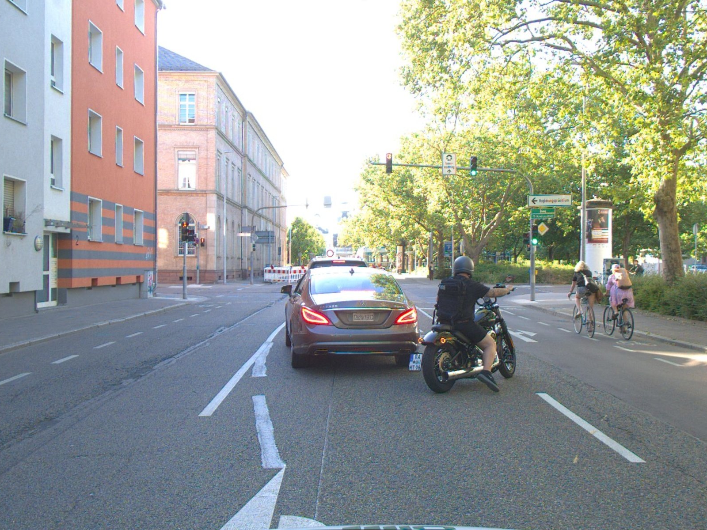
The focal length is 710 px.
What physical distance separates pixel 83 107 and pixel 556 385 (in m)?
18.8

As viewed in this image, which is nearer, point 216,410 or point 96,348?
point 216,410

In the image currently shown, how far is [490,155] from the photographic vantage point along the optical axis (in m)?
48.9

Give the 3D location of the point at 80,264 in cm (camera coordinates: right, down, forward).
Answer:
(-857, -2, 2248)

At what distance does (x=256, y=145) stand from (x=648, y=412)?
62692 mm

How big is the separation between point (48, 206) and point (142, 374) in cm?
1193

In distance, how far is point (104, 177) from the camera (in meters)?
24.8

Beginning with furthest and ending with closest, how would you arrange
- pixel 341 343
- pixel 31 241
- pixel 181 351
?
pixel 31 241 > pixel 181 351 > pixel 341 343

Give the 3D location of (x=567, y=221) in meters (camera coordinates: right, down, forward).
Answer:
(18.87, -3.66, 62.69)

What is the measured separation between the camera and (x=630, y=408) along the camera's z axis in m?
7.74

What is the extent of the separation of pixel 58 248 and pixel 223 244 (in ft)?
96.6

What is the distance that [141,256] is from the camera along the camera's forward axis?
29.3 m

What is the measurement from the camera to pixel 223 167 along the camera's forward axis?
51299 millimetres

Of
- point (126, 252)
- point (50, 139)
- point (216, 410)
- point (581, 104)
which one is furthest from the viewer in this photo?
point (126, 252)

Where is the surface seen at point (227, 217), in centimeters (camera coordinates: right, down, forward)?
(-937, -334, 5326)

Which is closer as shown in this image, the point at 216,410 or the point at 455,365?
the point at 216,410

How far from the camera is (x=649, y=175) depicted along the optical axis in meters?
20.3

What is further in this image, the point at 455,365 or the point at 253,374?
the point at 253,374

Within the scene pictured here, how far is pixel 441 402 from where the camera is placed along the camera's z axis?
785cm

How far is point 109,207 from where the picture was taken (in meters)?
25.3

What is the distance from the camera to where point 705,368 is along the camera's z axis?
11076mm

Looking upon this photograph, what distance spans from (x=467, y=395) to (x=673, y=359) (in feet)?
17.9

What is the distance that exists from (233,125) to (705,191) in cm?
3866
